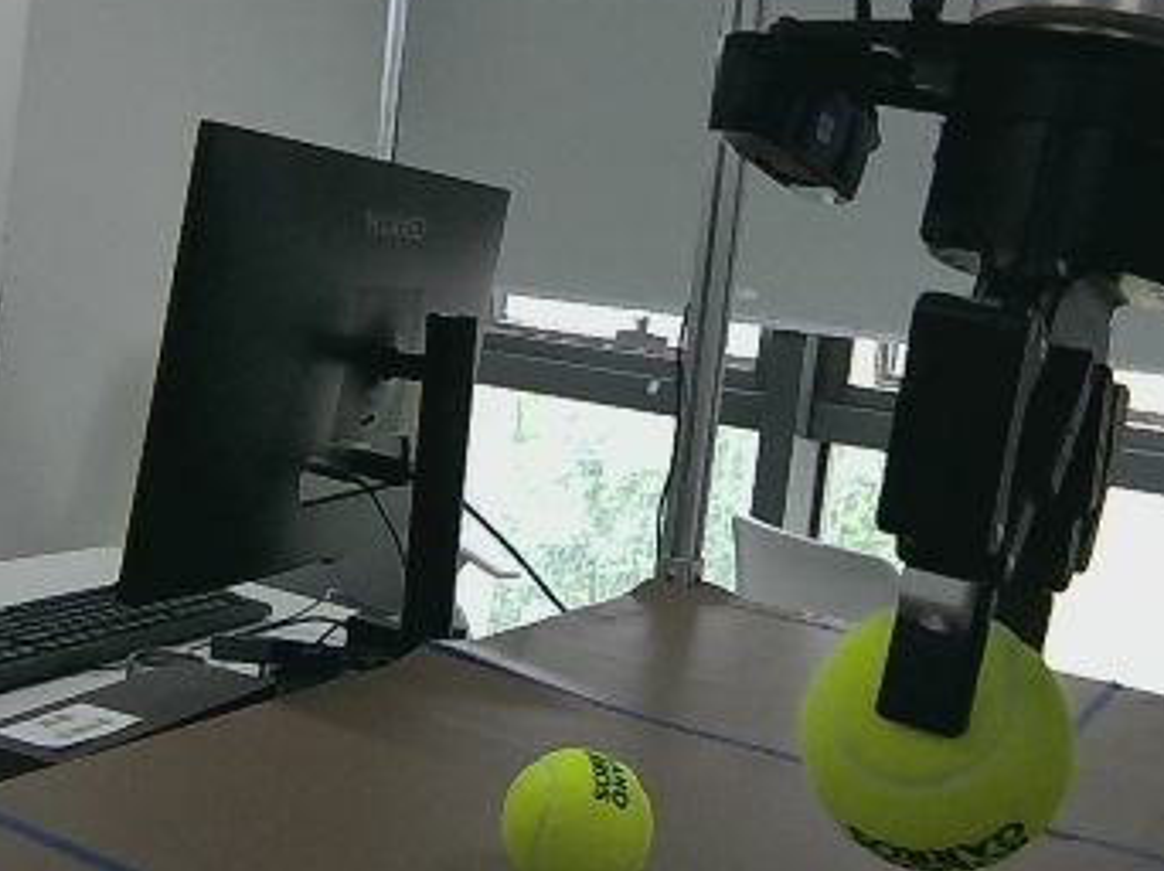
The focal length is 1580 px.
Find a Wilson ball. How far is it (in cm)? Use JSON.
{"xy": [576, 821], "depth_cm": 69.3}
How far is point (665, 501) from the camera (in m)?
1.460
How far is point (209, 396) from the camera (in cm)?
104.1
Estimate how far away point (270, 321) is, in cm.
109.8
